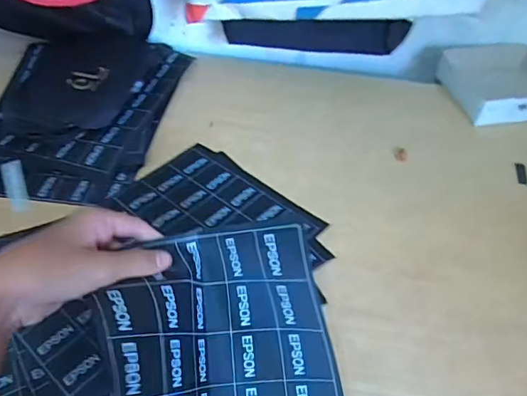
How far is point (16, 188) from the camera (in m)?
0.515
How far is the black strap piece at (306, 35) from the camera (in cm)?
62.2
